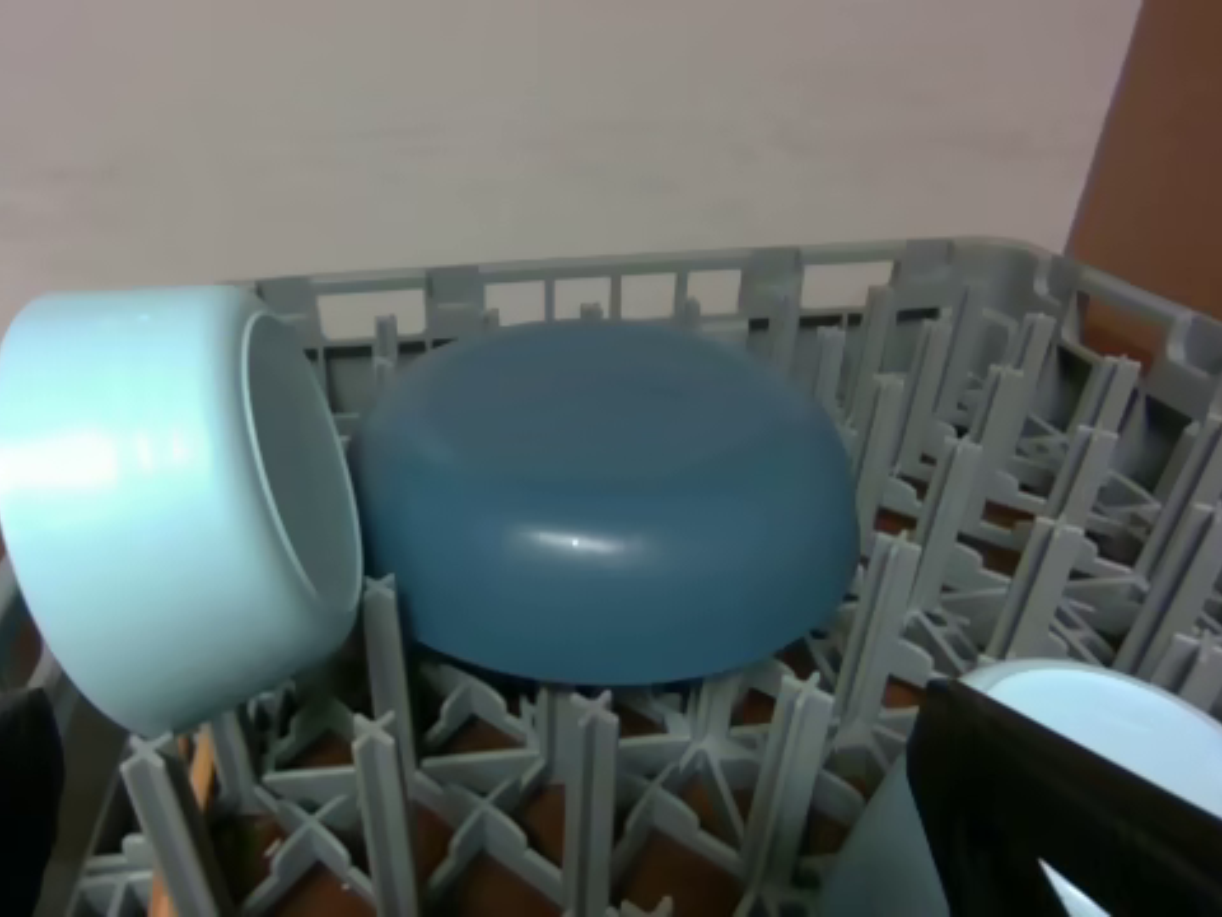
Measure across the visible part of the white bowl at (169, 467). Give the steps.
Real span ≈ 9.7 cm
Edges: (122, 292), (225, 703)
Span in pixels = √((225 − 122)² + (703 − 292)²) = 424 px
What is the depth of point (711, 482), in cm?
25.6
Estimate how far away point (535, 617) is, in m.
0.243
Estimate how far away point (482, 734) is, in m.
0.080
